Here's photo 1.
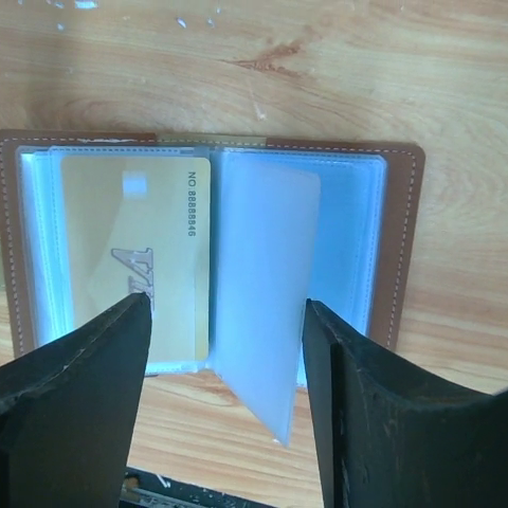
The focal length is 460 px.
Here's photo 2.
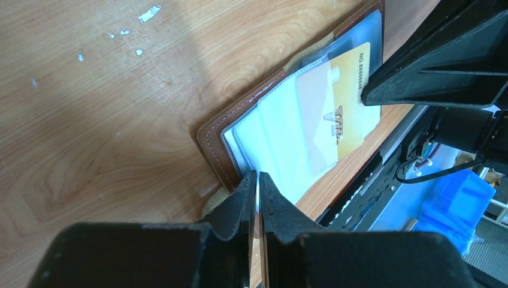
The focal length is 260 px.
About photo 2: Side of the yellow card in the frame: right.
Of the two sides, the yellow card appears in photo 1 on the left.
